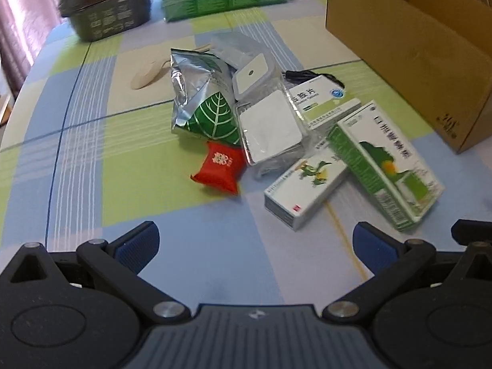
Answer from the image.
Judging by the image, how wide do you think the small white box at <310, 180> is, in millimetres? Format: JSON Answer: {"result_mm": 41}
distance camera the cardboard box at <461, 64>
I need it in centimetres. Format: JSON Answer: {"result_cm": 25.3}
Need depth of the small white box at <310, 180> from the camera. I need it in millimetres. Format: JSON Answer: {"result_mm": 257}
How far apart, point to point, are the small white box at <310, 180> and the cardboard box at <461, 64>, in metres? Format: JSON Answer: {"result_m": 0.208}
